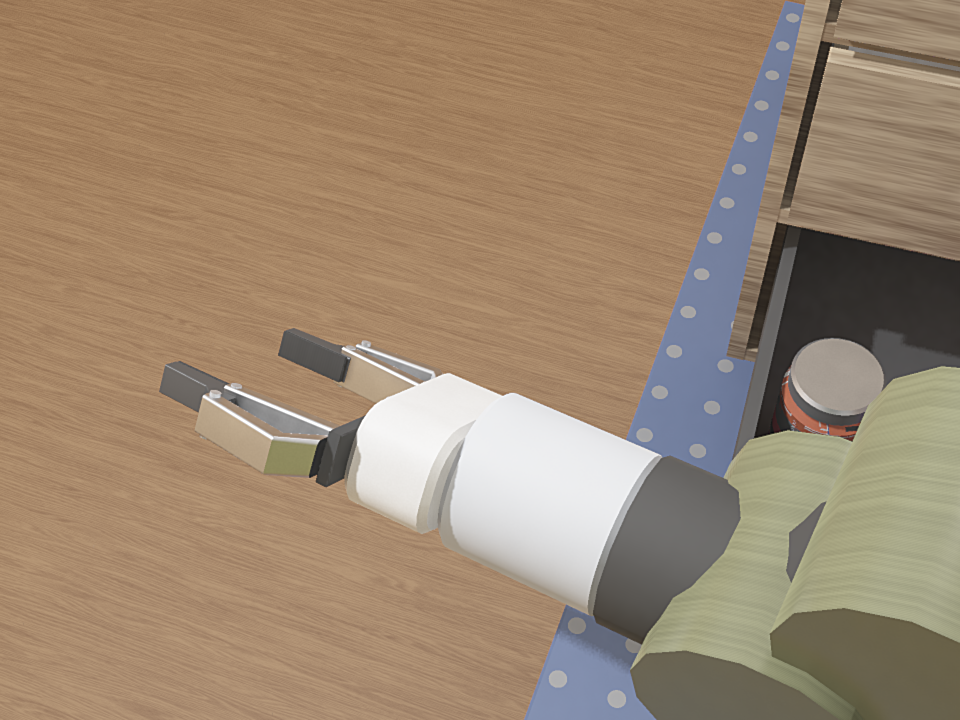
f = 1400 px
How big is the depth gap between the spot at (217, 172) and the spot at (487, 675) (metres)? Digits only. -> 0.51
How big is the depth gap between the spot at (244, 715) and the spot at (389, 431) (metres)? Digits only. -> 1.18
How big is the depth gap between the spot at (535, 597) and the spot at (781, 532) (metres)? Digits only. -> 1.31
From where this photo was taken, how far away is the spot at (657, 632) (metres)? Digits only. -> 0.52
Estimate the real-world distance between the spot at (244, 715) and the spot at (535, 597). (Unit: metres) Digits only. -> 0.40
